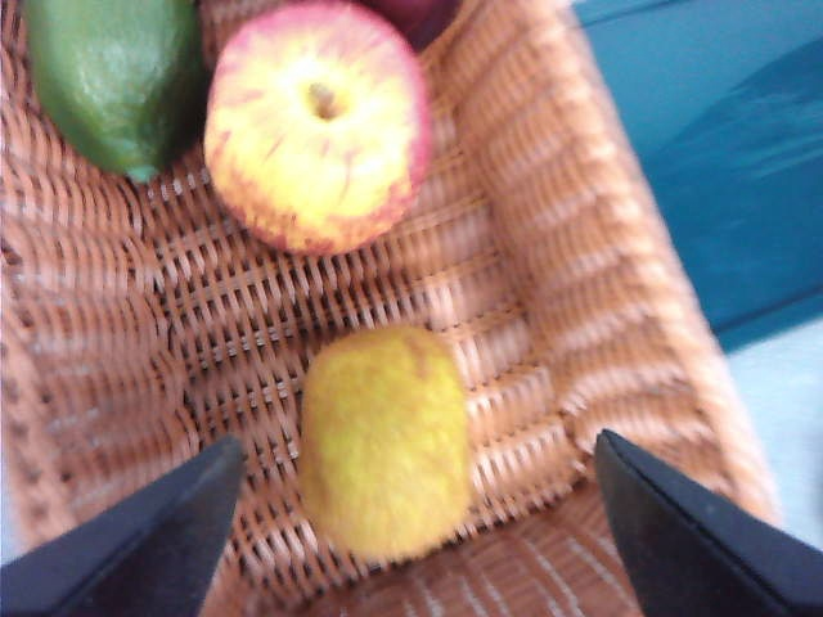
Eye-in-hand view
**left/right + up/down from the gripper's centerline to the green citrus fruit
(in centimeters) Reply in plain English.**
Correction is 9.6 centimetres to the left and 7.4 centimetres up.

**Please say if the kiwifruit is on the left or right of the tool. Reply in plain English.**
Left!

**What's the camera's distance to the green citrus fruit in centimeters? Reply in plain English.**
The green citrus fruit sits about 17.9 centimetres away.

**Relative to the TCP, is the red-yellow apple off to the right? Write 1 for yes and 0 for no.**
0

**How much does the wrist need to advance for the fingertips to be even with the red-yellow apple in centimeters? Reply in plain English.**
That'd be 6.7 centimetres.

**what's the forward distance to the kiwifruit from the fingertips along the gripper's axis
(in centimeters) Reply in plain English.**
The kiwifruit is 3.5 centimetres ahead.

